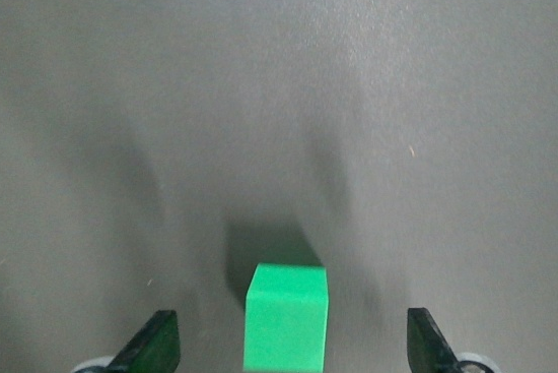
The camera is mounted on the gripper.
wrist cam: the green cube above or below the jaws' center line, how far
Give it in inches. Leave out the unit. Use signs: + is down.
-0.6
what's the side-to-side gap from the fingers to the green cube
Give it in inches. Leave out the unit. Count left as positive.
0.1
